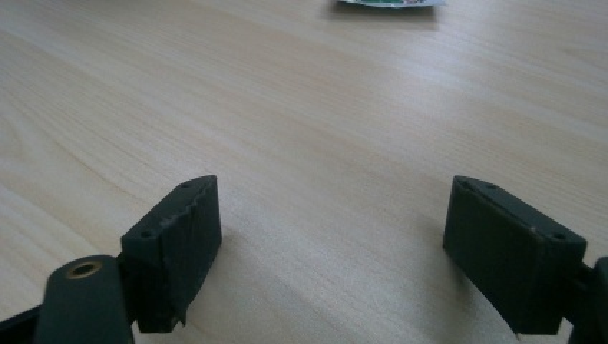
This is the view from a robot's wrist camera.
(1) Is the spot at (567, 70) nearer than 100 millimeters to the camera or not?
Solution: Nope
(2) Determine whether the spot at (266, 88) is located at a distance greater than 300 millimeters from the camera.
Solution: Nope
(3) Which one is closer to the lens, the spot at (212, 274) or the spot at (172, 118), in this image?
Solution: The spot at (212, 274)
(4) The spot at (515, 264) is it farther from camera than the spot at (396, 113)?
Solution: Nope
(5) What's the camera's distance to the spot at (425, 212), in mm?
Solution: 111 millimeters
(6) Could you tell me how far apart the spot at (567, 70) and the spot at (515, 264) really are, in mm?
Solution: 145 millimeters
